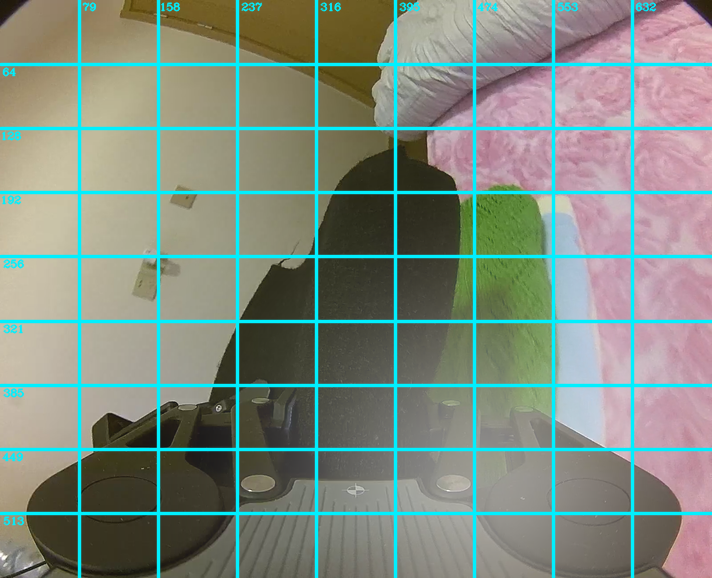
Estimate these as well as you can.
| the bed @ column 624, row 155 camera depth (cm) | 27.3 |
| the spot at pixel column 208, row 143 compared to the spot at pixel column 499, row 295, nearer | spot at pixel column 499, row 295 |
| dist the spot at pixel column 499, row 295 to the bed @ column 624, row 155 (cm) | 27.4 |
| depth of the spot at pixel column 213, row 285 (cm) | 108.2 |
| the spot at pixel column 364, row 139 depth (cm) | 161.2 |
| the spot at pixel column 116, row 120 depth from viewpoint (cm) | 94.9 |
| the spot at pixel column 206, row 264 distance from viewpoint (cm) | 108.3 |
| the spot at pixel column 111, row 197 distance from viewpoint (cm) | 92.8 |
